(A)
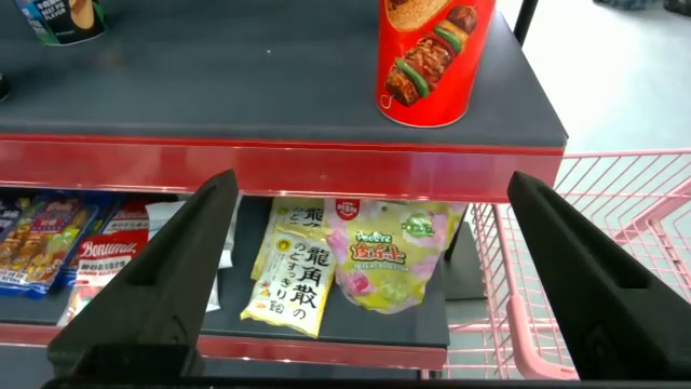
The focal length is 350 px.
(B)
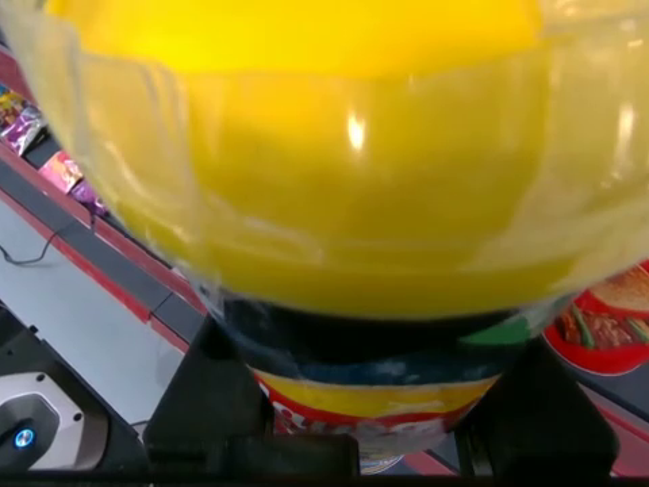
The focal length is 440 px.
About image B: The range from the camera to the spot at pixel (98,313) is 125.2 centimetres.
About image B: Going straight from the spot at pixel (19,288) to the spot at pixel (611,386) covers 150.3 centimetres.
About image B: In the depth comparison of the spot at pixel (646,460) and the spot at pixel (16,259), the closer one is the spot at pixel (646,460).
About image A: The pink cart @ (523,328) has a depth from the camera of 34.6 centimetres.
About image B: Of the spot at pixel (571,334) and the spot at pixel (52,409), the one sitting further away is the spot at pixel (52,409).
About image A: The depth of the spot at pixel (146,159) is 24.8 centimetres.
